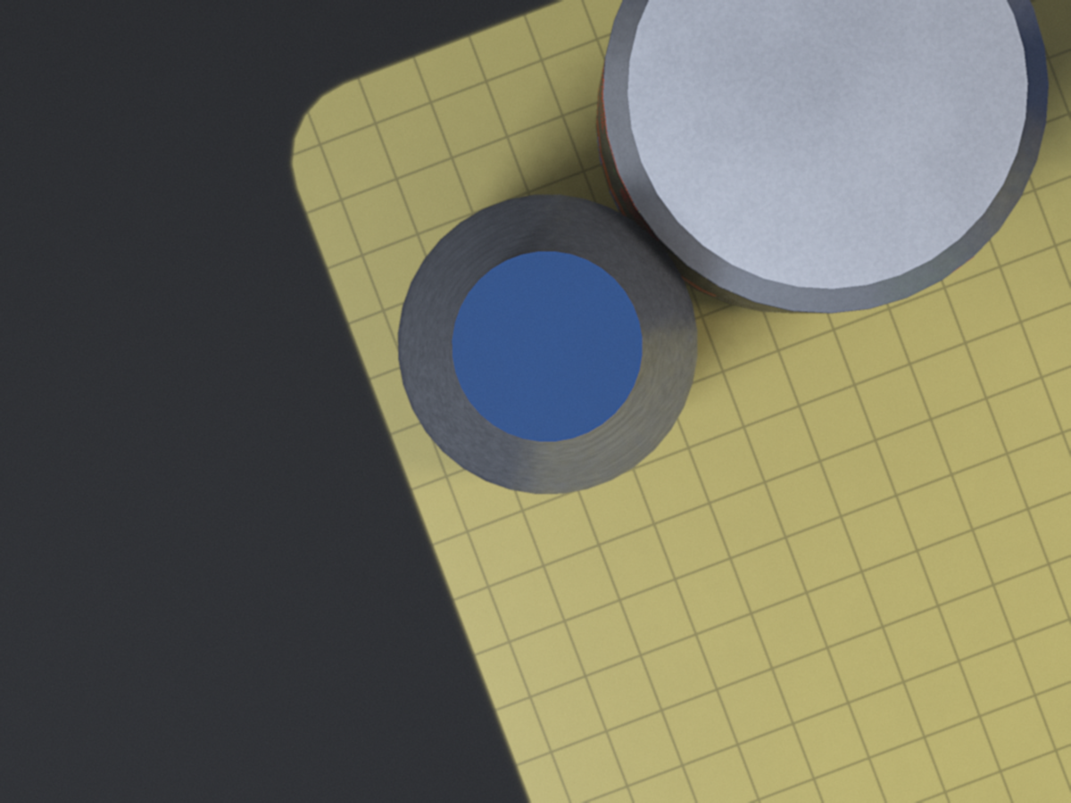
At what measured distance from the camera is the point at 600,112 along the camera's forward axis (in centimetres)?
68.4

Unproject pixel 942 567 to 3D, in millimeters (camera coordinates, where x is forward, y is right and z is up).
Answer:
(753, 79, -32)

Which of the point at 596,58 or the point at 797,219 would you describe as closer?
the point at 797,219

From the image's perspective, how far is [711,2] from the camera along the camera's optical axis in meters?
0.641

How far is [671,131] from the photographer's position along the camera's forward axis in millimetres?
642

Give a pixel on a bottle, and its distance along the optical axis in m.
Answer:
(547,343), 0.611 m

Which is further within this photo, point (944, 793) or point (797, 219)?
point (944, 793)

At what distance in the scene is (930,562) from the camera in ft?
2.471

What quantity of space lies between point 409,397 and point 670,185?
2.25 inches

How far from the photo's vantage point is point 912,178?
0.642 meters

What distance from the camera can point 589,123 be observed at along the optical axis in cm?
75.2

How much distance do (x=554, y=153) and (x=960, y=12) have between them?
0.427 feet

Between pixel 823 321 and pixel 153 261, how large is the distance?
33.40 inches

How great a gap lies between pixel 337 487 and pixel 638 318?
3.114ft

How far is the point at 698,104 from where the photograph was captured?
64.1 centimetres

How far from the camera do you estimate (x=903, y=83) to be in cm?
64.1

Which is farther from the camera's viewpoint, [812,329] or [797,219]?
[812,329]

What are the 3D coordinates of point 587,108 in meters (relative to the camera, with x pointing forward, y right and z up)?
(0.751, 0.010, 0.057)
